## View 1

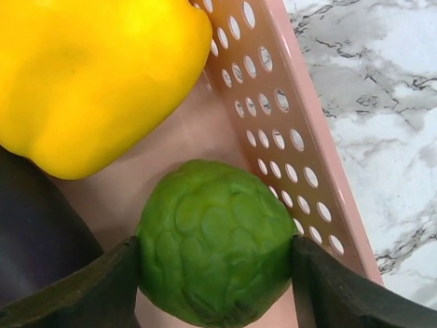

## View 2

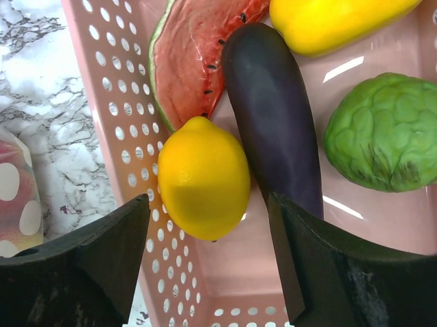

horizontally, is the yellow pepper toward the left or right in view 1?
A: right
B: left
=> B: left
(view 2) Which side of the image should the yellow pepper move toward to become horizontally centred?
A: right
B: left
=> B: left
